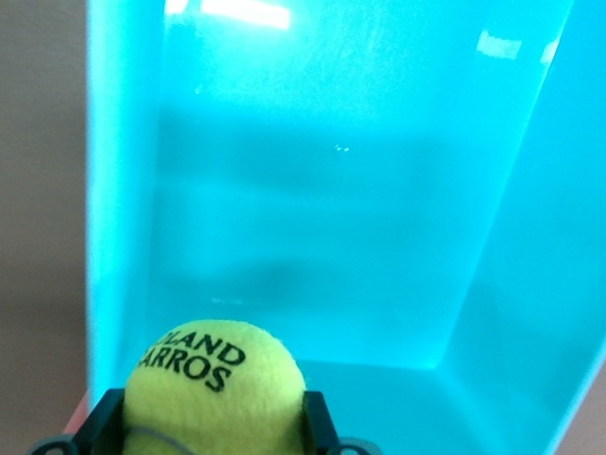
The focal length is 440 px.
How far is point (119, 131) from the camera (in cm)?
17.5
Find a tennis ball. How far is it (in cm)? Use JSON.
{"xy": [214, 448], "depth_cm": 12.1}
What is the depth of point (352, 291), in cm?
30.6
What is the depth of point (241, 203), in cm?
27.8
